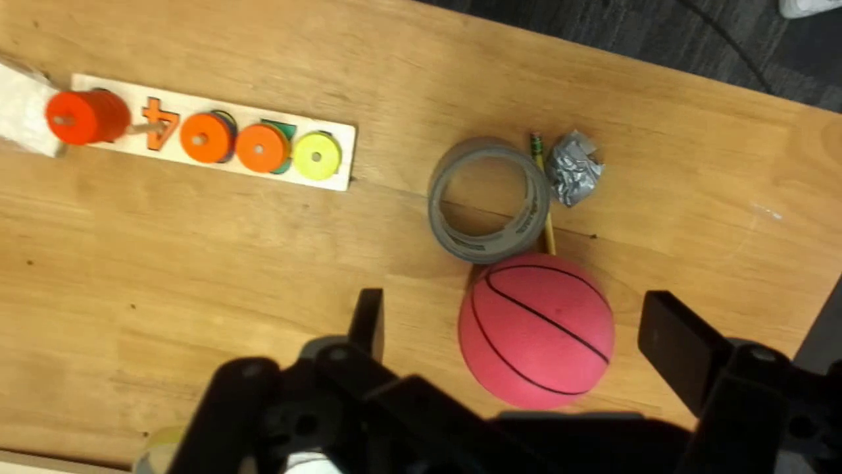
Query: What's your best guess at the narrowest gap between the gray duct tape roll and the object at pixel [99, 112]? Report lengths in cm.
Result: 6.8
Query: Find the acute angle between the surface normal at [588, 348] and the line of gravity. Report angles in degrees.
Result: 25
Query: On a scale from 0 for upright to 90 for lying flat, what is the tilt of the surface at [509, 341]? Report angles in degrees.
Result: 59
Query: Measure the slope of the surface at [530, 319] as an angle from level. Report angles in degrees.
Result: 36
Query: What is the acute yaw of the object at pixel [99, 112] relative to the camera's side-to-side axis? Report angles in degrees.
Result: 10
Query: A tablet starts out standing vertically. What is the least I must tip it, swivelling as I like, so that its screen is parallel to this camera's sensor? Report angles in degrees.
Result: 73
